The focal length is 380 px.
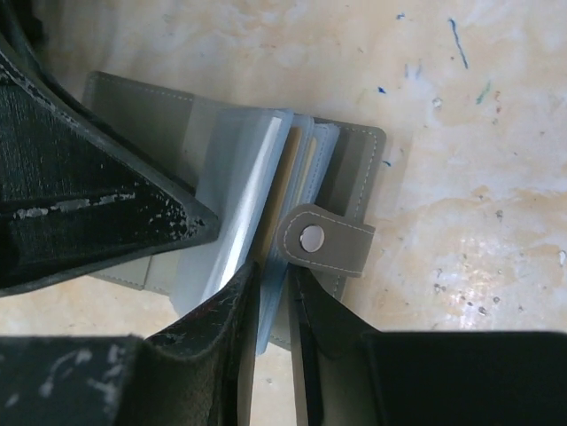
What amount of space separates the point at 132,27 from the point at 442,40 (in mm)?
163

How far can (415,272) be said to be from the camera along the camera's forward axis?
0.174m

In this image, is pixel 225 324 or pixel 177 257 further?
pixel 177 257

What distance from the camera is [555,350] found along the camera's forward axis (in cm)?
3.3

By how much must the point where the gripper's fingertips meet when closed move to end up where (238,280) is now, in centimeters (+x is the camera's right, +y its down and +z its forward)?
(-1.0, -0.1, -3.2)

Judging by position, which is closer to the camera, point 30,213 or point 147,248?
point 30,213

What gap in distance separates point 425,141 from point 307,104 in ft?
0.191

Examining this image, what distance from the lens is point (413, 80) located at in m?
0.176

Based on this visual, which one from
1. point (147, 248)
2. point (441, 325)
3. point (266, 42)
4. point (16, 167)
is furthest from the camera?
point (266, 42)

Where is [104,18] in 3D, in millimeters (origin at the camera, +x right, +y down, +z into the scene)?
(-101, -110, 216)

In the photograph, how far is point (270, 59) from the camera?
0.192 meters

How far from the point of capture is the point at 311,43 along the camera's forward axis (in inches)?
7.39

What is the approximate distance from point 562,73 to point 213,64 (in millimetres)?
161

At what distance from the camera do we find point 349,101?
183 millimetres

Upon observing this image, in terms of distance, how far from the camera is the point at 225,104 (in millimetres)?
197

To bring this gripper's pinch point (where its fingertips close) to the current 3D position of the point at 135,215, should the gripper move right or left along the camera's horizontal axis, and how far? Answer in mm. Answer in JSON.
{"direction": "left", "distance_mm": 49}

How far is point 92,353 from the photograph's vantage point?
0.033m

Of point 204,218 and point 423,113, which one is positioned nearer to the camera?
point 204,218

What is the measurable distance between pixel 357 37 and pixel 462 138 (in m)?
0.068

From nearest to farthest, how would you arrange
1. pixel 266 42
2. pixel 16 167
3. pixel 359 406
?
pixel 359 406 < pixel 16 167 < pixel 266 42

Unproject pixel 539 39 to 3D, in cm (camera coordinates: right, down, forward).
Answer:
(11.1, -7.5, 16.4)

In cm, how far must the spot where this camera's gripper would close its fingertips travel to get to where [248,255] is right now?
1.1

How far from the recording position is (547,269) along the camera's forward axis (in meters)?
0.161

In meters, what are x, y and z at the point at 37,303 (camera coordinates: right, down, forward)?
(-0.144, 0.053, 0.222)

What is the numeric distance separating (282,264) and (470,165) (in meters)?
0.096

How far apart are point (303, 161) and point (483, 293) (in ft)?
0.326

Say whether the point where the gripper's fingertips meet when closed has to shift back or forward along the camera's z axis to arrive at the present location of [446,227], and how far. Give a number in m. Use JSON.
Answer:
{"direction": "forward", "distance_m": 0.022}
